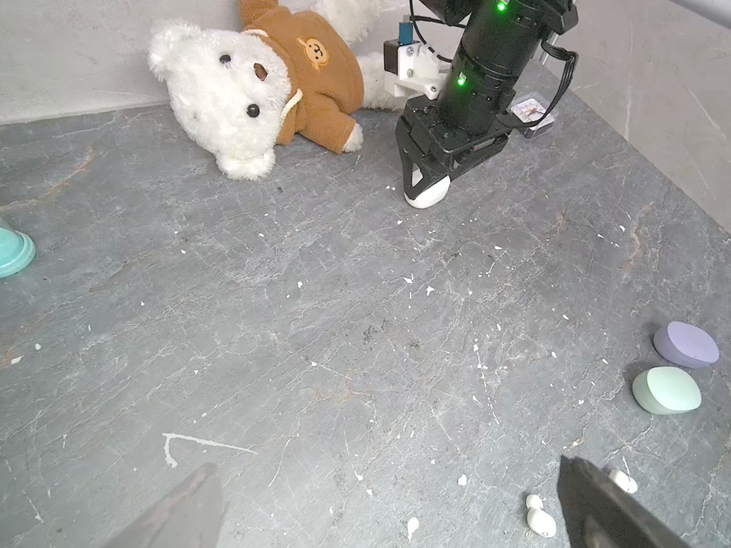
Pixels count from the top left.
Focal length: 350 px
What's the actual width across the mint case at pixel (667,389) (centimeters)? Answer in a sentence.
A grasp on the mint case at pixel (667,389) requires a jaw opening of about 4.5 centimetres.

